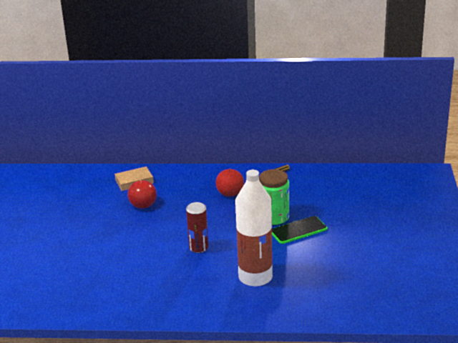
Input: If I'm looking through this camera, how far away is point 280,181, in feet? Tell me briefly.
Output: From the lens, point 280,181 is about 8ft away.
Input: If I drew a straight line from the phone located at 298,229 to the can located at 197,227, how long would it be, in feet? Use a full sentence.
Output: The Euclidean distance from the phone located at 298,229 to the can located at 197,227 measures 1ft.
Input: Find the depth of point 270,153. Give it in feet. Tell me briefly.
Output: From the lens, point 270,153 is about 10ft away.
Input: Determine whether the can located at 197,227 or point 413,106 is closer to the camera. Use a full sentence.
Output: Of the can located at 197,227 and point 413,106, the one in front from the camera's view is the can located at 197,227.
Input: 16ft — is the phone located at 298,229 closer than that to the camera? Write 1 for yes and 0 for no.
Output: 1
